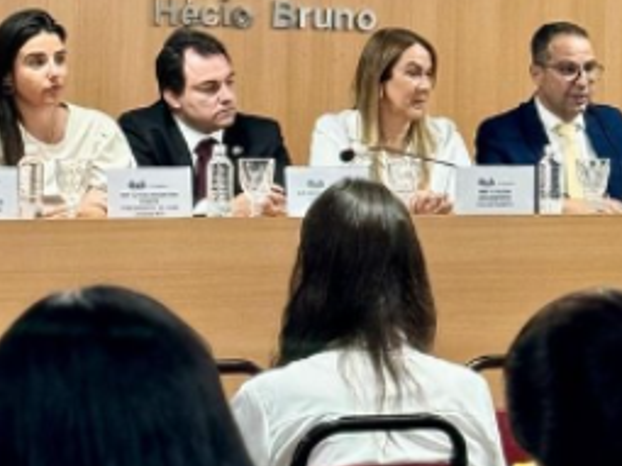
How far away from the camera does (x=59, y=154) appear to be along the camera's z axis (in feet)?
20.4

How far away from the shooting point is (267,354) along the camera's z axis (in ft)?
16.6

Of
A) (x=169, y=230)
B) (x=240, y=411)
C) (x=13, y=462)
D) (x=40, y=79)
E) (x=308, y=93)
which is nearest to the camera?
(x=13, y=462)

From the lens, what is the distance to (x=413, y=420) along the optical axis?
2.97 m

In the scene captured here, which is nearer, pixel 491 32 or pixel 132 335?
pixel 132 335

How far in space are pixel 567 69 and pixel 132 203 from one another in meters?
1.86

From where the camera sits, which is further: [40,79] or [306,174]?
[40,79]

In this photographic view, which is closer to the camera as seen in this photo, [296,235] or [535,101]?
[296,235]

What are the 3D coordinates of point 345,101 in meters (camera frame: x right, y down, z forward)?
(0.12, -0.45, 7.84)

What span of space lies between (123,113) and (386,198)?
144 inches

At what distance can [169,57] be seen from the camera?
6.33 metres

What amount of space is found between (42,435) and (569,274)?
374cm

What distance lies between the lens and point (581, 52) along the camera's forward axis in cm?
652

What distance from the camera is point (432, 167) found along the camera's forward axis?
21.0ft

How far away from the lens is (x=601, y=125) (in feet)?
22.1

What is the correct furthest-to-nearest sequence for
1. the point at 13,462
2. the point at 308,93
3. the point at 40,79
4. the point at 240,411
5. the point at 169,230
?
1. the point at 308,93
2. the point at 40,79
3. the point at 169,230
4. the point at 240,411
5. the point at 13,462

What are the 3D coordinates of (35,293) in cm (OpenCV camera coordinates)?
(-59, 13, 493)

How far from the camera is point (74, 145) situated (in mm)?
6244

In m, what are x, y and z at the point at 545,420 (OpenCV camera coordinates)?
(0.19, 0.15, 1.85)

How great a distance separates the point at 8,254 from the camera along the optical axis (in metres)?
4.89

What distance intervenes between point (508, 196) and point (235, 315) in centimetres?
75

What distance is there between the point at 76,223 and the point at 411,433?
1681 millimetres

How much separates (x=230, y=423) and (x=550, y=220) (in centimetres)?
365
